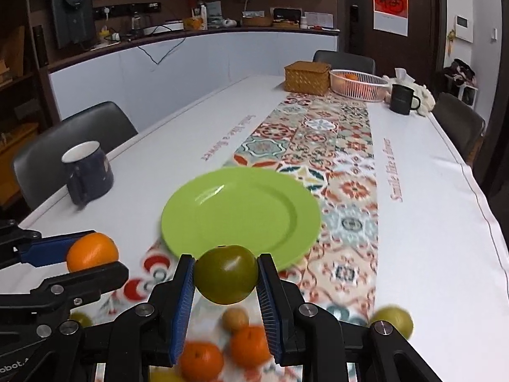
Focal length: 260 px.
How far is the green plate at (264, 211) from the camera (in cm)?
36.6
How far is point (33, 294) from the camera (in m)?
0.086
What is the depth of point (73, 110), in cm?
91.0
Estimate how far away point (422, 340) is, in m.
0.182
